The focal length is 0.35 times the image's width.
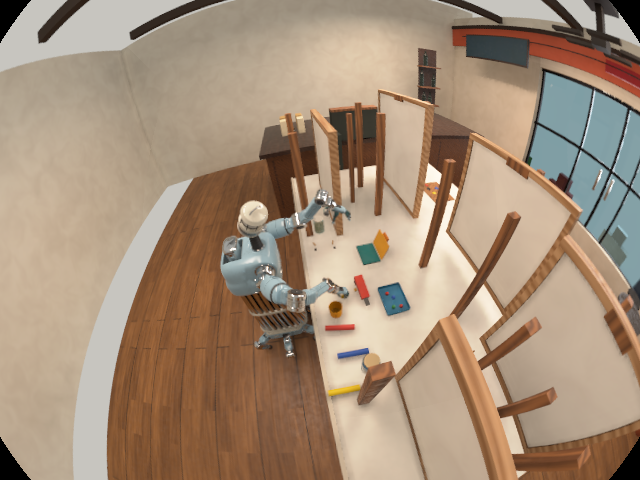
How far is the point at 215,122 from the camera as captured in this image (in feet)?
14.916

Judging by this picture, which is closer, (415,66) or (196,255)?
(196,255)

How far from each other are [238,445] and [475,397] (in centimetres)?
197.9

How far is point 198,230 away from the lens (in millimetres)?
3551

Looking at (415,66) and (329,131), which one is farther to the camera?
(415,66)

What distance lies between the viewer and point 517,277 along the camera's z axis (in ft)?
3.012

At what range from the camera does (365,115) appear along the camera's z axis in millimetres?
2503

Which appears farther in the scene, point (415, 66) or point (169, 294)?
point (415, 66)

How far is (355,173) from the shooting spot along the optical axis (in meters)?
2.717

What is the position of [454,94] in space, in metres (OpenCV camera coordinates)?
(3.807, -4.118, 4.686)

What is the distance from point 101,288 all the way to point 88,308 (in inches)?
19.23

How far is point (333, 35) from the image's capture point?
11.800 feet

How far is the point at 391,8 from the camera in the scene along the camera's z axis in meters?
3.116

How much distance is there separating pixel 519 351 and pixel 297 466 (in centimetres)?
177.1

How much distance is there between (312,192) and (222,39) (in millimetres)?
4416

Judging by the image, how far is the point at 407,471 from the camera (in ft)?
2.072

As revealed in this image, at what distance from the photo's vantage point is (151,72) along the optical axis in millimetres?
3211

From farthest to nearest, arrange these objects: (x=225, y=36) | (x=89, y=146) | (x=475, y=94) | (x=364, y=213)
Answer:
1. (x=475, y=94)
2. (x=225, y=36)
3. (x=89, y=146)
4. (x=364, y=213)

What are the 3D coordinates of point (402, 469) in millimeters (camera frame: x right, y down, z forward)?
(406, 1129, 646)

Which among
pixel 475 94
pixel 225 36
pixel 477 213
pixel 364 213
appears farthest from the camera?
pixel 475 94

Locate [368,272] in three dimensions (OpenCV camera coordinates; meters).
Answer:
(0.351, 0.235, 1.603)

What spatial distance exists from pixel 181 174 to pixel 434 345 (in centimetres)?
655.0

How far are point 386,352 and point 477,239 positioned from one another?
93.8cm
